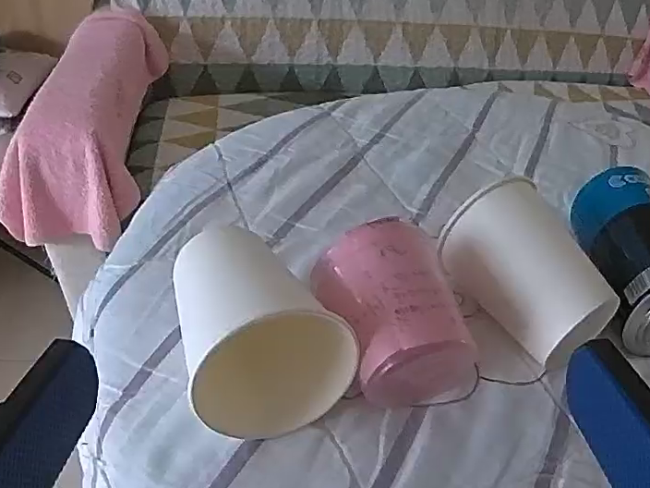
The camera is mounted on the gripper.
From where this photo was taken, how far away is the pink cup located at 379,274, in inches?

Maybe 10 inches.

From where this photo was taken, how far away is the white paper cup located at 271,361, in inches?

Maybe 9 inches.

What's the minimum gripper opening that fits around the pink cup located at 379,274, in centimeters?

The pink cup located at 379,274: about 5 centimeters.

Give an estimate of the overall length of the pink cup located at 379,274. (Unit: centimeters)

Around 9 centimeters, longest side.

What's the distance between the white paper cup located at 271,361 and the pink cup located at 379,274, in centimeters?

It comes to 6 centimeters.

